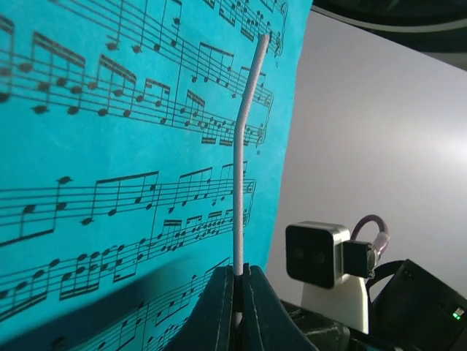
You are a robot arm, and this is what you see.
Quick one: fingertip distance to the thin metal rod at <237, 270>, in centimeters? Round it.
~1 cm
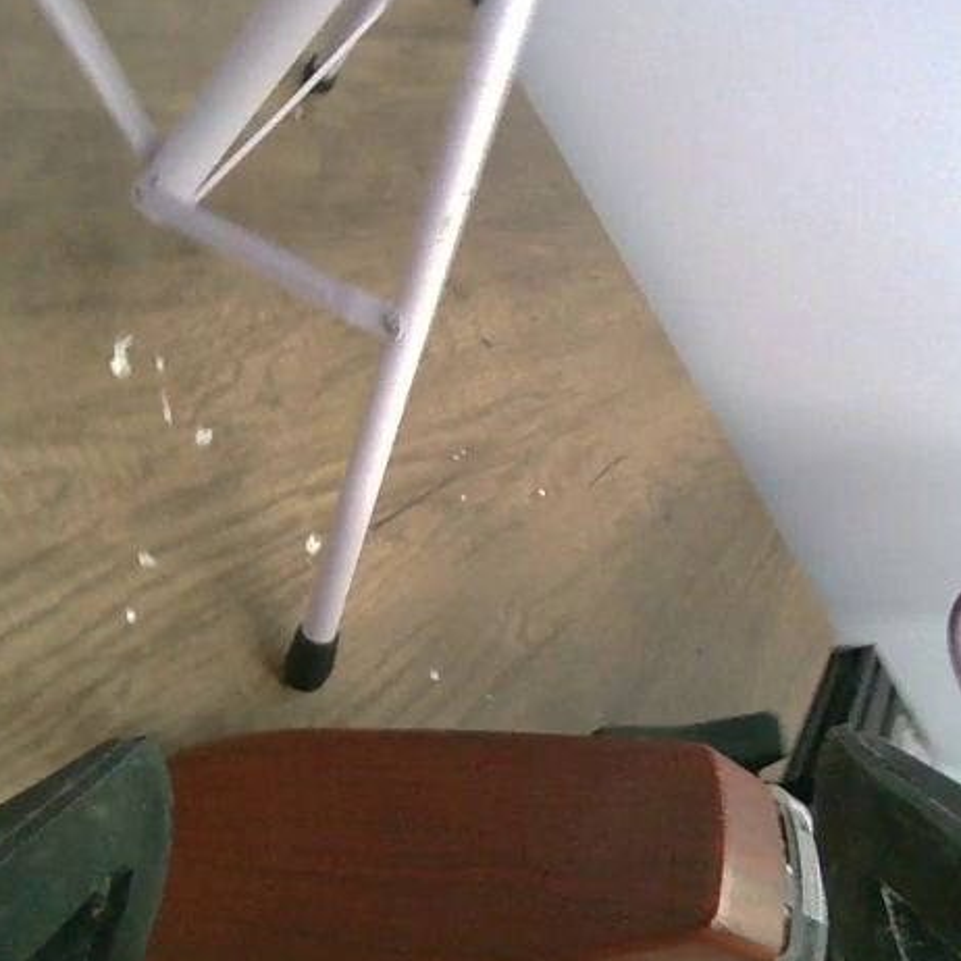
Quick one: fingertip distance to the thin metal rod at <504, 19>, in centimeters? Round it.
~21 cm
